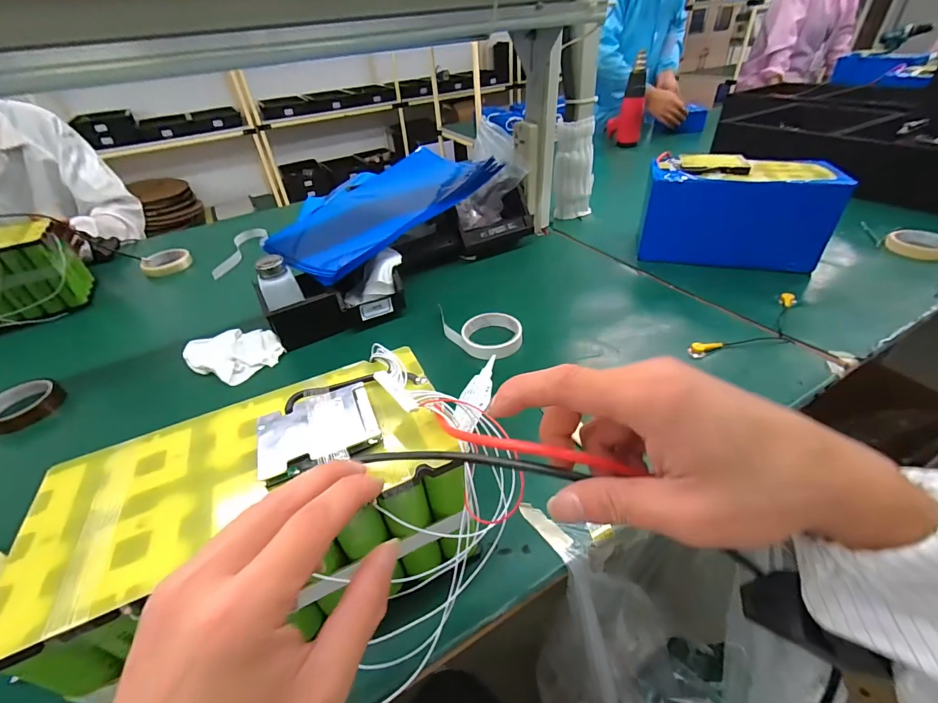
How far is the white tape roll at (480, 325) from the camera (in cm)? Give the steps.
Opposite edges: (443, 331), (523, 338)
Real span ≈ 12.3 cm
Span in the image = sqrt((523 - 443)^2 + (338 - 331)^2) = 80 px
Focal length ≈ 400 px
Depth = focal length * real span / span in the image = 400 * 12.3 / 80 = 61.5 cm
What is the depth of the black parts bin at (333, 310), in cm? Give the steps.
Opposite edges: (266, 318), (401, 282)
Real span ≈ 23.2 cm
Span in the image = sqrt((401 - 266)^2 + (318 - 282)^2) = 140 px
Depth = focal length * real span / span in the image = 400 * 23.2 / 140 = 66.3 cm
